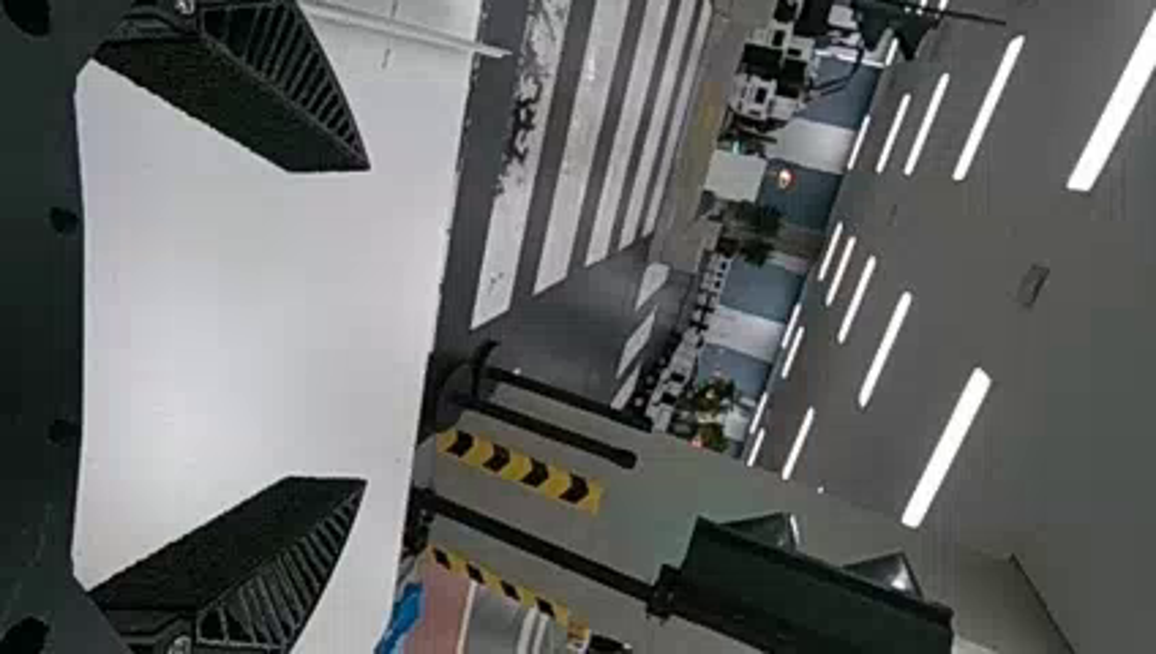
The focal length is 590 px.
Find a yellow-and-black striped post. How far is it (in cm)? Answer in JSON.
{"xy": [464, 445], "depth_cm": 270.4}
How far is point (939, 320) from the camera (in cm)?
486.1
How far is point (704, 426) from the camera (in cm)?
1031.6
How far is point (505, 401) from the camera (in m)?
3.256
